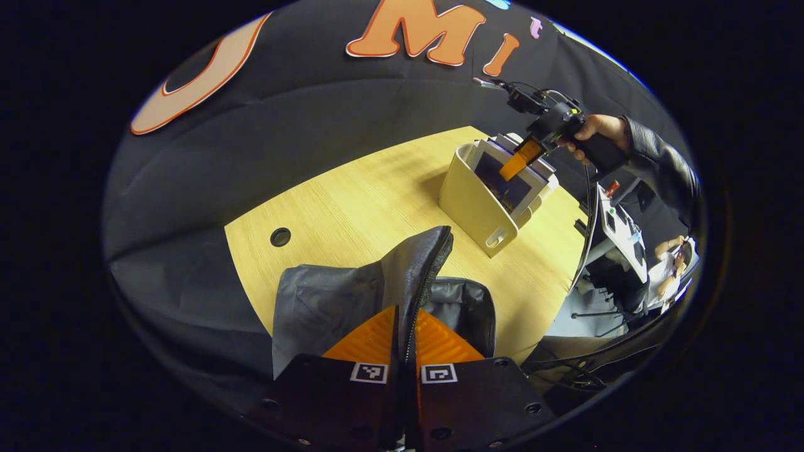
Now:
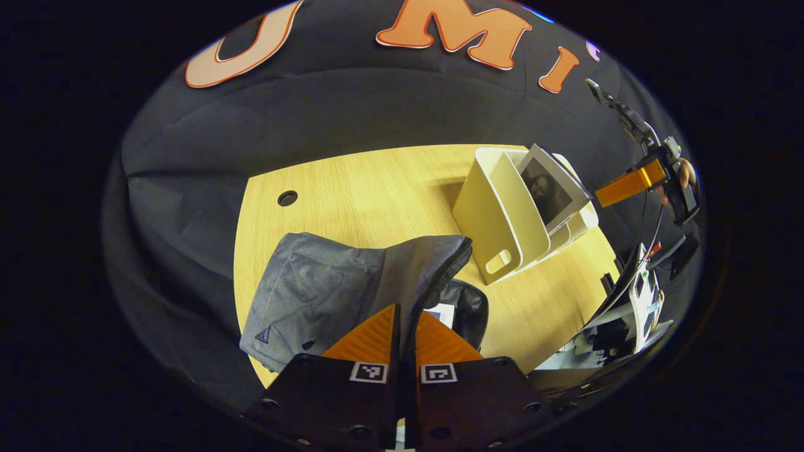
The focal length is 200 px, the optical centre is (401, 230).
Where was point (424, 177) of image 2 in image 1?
[401, 179]
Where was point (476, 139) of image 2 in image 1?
[432, 132]
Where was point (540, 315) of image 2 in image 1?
[542, 269]
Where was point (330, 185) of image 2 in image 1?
[318, 210]
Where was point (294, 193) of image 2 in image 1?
[284, 230]
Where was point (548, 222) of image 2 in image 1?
[526, 193]
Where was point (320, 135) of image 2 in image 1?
[291, 162]
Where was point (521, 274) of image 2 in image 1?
[514, 241]
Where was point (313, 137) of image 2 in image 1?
[285, 165]
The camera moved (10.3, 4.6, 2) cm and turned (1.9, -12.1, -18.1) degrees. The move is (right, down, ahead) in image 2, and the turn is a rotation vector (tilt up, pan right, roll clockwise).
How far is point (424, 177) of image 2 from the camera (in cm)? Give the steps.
In image 1: (401, 179)
Lens distortion: too large to triangulate
Depth by eye ≈ 52.5 cm
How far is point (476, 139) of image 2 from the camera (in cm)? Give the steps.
In image 1: (432, 132)
Lens distortion: too large to triangulate
Depth by eye ≈ 62.9 cm
